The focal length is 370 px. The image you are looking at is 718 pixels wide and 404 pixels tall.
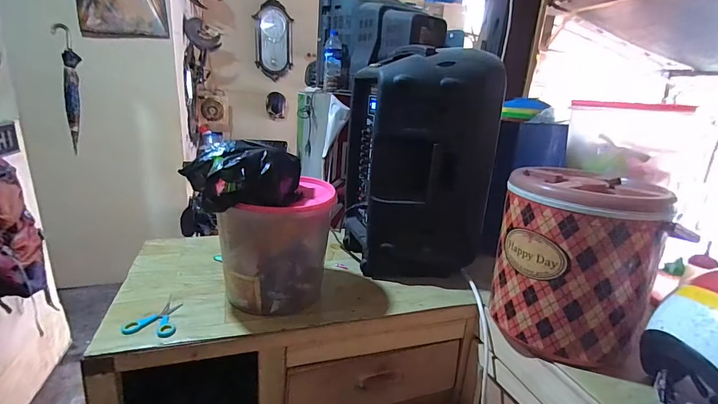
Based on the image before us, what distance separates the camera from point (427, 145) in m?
0.864

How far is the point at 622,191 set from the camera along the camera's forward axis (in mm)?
691

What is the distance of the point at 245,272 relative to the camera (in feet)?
2.463

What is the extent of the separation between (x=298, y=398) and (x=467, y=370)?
419 millimetres

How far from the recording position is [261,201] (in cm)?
68.9

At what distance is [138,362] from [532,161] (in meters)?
1.230

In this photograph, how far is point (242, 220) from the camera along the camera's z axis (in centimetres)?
73.1

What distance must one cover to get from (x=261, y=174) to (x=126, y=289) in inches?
17.22

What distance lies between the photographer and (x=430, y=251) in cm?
98.4

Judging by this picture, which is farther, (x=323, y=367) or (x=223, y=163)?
(x=323, y=367)

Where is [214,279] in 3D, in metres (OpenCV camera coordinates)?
(-0.345, 0.186, 0.887)

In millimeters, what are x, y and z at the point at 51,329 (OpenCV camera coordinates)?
(-1676, 697, 2017)

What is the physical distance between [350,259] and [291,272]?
30.5cm

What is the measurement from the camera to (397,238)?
0.975 m

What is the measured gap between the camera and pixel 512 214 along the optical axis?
0.721 meters

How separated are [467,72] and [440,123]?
0.404 ft

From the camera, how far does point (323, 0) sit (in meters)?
1.557

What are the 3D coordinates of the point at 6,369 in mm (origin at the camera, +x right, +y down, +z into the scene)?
(-1575, 749, 1652)

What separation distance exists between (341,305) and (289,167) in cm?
32.2

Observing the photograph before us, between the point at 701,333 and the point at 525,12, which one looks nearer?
the point at 701,333

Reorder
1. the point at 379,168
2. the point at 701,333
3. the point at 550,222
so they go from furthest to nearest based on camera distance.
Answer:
the point at 379,168, the point at 550,222, the point at 701,333

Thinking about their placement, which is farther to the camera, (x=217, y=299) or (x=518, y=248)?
(x=217, y=299)

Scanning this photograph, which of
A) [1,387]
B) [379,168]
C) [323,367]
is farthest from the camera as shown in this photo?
[1,387]
